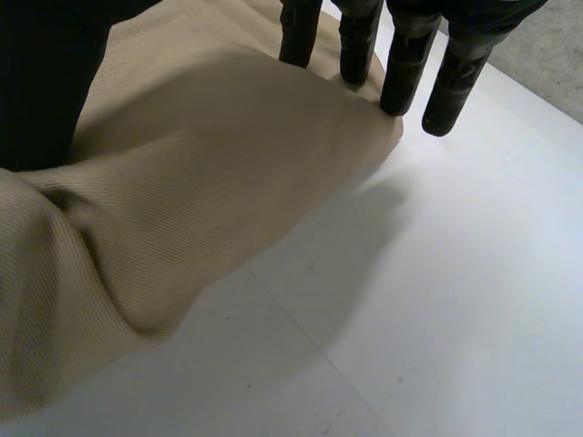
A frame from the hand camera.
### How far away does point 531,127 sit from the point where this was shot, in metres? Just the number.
0.403

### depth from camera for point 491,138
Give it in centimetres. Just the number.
35.4

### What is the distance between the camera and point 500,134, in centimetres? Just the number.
36.8

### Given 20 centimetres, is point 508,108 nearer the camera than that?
No

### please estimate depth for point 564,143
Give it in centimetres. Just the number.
40.4

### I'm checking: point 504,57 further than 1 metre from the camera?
No

